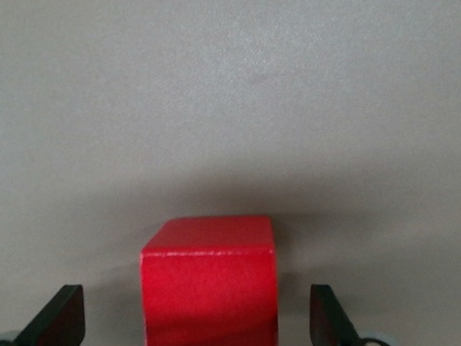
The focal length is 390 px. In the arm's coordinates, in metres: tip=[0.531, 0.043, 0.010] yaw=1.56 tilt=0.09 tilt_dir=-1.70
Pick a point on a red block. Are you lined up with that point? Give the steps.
Red block: at (210, 308)
Spot straight below the gripper: (198, 294)
Gap right in the picture ~ 0.010 m
Gap up in the picture ~ 0.014 m, ignoring height (the point only appears below the landing spot because of the viewpoint)
Picture right, in the arm's axes = (cos(yaw), sin(yaw)) = (cos(1.56), sin(1.56)) = (0.011, 1.000)
Picture up, in the arm's axes = (-sin(yaw), cos(yaw)) = (-1.000, 0.011)
Move = gap right * picture right + gap up * picture up = 0.010 * (0.011, 1.000) + 0.014 * (-1.000, 0.011) = (-0.014, 0.010) m
Target = tip + move = (0.531, 0.043) + (-0.014, 0.010) = (0.517, 0.053) m
Length of the move = sqrt((-0.014)**2 + 0.010**2) = 0.017 m
Lined up (within 0.02 m)? 0.017 < 0.02, so yes
